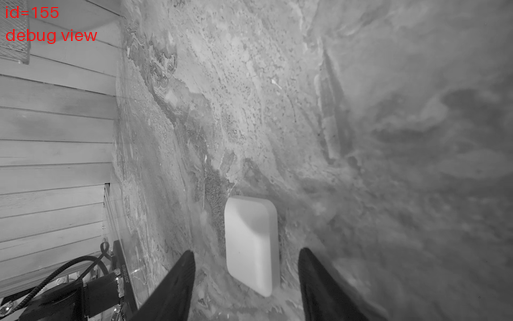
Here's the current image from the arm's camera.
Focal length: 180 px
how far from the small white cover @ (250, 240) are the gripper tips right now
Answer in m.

About 0.019 m

